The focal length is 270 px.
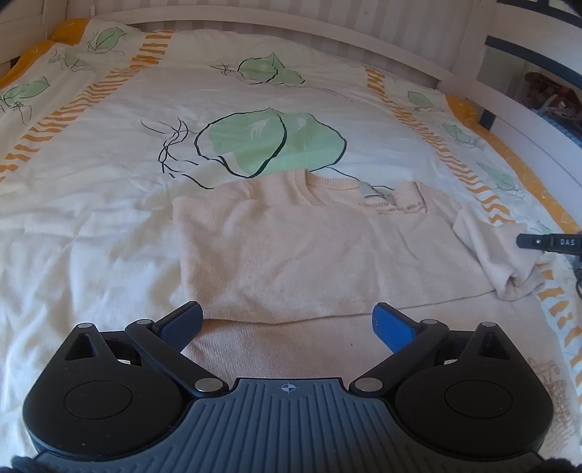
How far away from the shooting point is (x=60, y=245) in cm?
16.6

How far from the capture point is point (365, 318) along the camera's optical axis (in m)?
0.18

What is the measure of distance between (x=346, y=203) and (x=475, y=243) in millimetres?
160

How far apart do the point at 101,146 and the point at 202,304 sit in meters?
0.29

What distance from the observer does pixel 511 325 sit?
191mm

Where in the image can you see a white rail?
(527, 120)

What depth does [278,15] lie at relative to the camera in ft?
2.45

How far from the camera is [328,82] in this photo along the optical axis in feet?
2.56

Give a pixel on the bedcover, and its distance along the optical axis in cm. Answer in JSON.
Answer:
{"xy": [109, 153], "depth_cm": 27.8}

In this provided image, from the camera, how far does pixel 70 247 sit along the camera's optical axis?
168 mm

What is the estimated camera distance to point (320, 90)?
0.66 m

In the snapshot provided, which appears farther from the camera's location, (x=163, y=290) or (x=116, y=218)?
(x=116, y=218)

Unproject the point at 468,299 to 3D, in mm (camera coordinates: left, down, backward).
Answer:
(-168, 52, -208)

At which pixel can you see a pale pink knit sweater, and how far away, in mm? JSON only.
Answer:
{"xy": [313, 251], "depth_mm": 215}

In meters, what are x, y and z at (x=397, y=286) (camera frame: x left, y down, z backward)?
(-0.089, 0.035, -0.205)

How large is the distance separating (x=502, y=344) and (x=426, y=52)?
1.39 m

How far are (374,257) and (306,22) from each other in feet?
3.35

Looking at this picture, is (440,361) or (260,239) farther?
(260,239)

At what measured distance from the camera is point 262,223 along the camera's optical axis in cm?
22.6

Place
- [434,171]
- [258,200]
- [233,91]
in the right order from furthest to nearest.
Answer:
[233,91] → [434,171] → [258,200]
